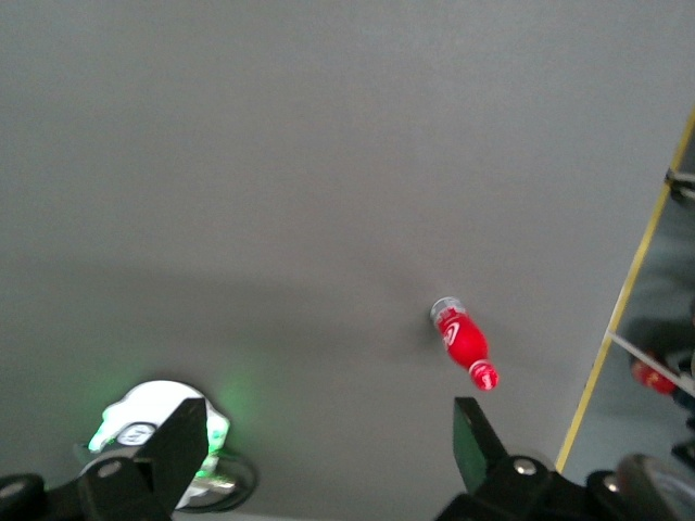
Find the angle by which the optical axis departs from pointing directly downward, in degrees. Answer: 18
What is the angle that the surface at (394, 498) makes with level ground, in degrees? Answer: 0
